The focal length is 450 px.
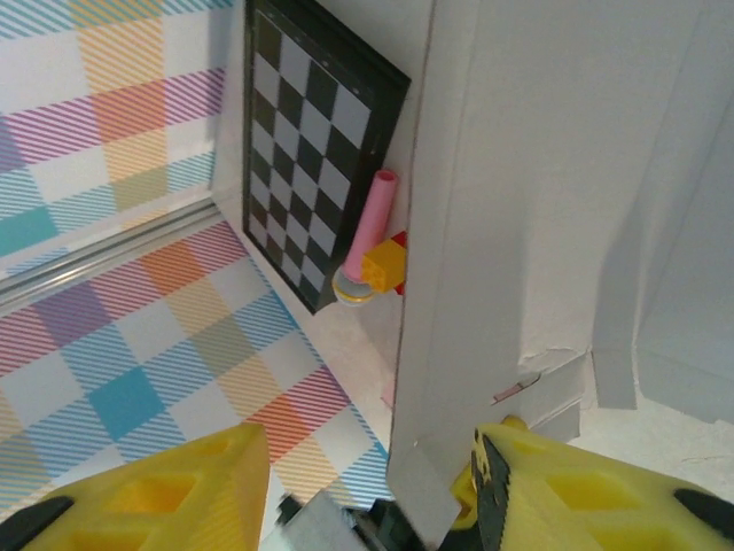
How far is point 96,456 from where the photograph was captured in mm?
680

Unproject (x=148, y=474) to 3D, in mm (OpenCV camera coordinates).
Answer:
(-34, 31, 71)

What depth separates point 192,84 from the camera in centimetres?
59.3

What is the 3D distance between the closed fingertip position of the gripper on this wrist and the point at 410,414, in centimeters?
9.3

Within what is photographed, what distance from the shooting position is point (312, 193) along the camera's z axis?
485 millimetres

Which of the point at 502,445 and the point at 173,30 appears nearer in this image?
the point at 502,445

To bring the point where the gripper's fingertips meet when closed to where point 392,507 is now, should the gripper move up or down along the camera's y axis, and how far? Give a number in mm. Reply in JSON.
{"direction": "down", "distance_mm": 79}

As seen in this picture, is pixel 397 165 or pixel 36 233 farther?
pixel 36 233

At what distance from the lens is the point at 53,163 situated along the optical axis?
566 mm

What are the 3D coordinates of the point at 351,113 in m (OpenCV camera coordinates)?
(-0.009, -0.138, 0.379)

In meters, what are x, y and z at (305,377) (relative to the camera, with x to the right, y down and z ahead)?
(-0.104, 0.186, 0.840)

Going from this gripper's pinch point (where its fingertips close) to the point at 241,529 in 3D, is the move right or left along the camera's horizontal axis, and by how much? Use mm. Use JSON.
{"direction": "left", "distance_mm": 22}

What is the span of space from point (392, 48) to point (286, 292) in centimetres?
49.6

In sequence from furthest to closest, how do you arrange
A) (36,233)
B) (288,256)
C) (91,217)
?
(91,217) > (36,233) > (288,256)

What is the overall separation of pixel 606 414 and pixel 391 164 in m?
0.290

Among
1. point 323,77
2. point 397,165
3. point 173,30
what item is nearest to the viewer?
point 323,77

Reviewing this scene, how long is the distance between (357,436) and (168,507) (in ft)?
2.616

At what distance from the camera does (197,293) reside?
2.725ft

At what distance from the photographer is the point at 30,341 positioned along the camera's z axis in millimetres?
708

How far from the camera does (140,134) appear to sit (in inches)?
24.28

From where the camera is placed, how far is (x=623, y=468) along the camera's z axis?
70mm

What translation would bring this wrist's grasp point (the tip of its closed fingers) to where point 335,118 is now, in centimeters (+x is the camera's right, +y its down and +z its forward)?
(-2.5, -17.5, 30.6)

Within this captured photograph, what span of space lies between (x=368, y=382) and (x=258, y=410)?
22.3cm

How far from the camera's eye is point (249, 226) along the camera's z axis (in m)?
0.662

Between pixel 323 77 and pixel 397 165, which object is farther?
pixel 397 165

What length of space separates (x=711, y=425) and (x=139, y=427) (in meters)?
0.735

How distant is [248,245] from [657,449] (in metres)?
0.669
